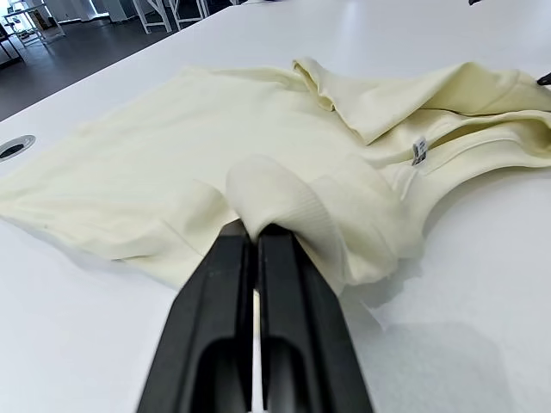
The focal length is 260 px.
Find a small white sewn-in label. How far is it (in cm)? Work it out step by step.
Pixel: (419, 146)
Edges: (420, 138), (420, 162)
Apparent size = 162 − 138 = 24 px
True size ≈ 1.8 cm
Depth = focal length × true size ÷ apparent size = 260 × 1.8 ÷ 24 = 19.5 cm
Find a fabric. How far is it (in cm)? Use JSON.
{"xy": [303, 150], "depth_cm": 24.0}
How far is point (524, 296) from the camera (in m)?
0.133
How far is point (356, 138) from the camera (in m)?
0.232
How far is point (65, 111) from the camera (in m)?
0.398
